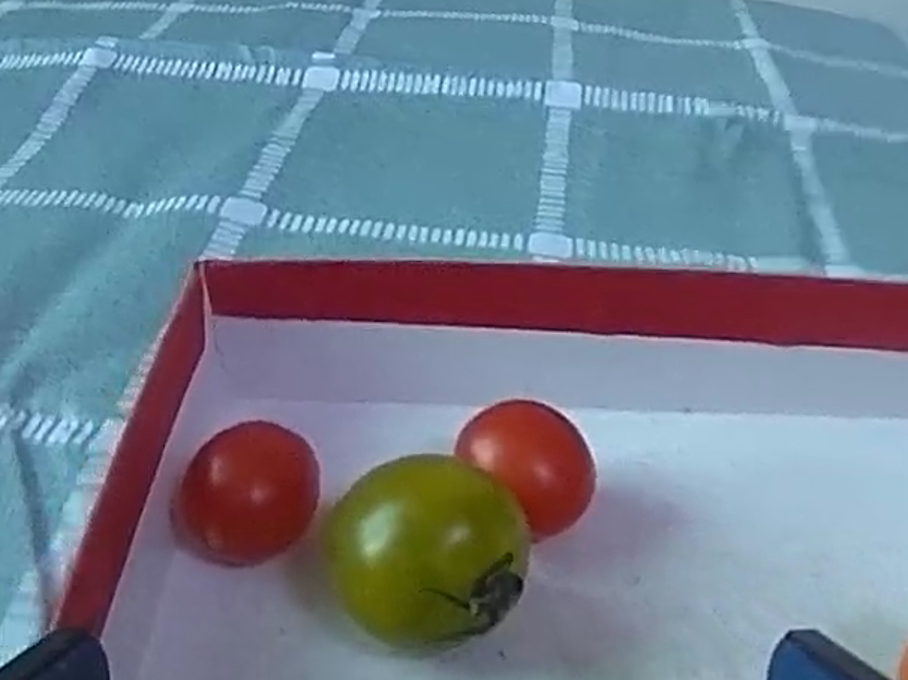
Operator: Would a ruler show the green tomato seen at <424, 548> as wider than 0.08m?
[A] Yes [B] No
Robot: B
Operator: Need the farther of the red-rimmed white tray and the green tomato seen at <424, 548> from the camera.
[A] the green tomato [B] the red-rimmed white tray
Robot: B
